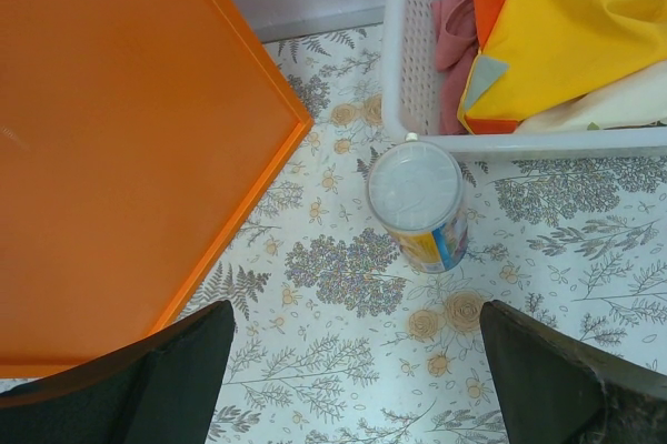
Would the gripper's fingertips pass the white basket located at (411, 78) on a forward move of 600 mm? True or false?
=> true
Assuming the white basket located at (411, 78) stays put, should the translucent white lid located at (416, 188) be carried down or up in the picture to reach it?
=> up
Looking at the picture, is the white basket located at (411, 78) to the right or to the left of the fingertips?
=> right
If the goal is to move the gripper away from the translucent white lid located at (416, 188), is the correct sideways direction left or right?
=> left
